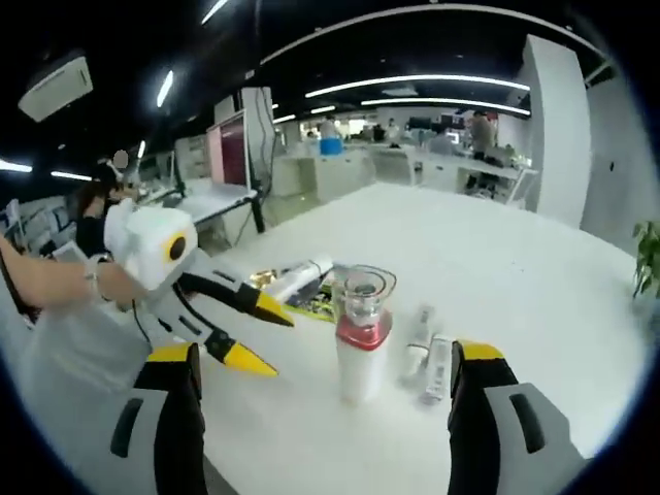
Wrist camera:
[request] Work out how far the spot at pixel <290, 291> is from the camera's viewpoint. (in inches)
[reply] 15.1 inches.
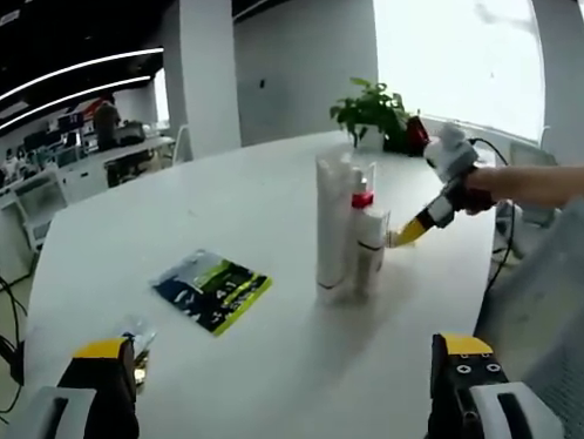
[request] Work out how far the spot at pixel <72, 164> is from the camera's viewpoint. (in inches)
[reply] 75.2 inches.
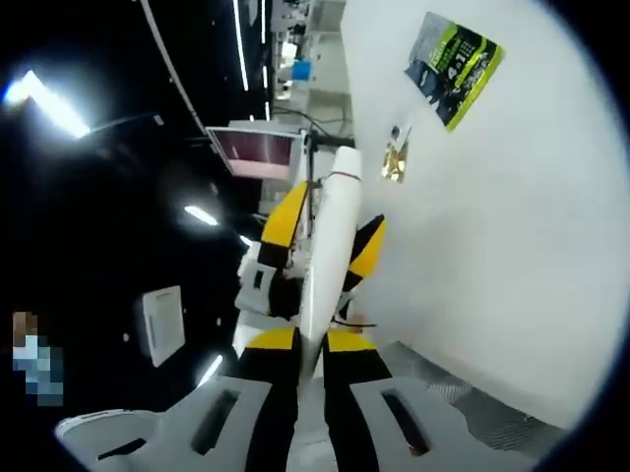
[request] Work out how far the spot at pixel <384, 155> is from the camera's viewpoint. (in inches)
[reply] 12.9 inches.
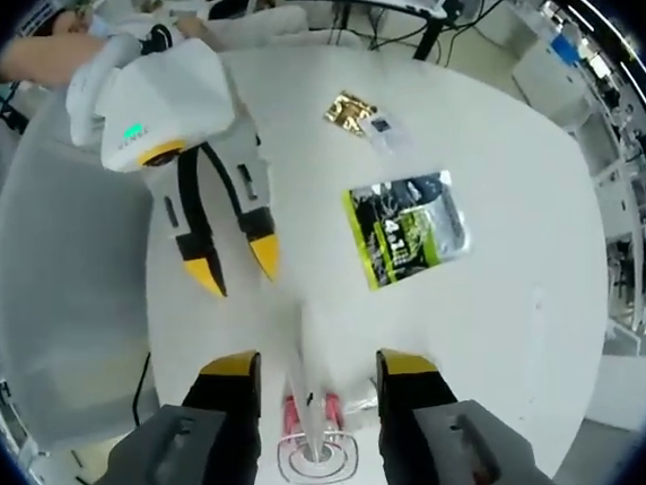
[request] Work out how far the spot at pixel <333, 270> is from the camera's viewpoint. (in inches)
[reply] 10.3 inches.
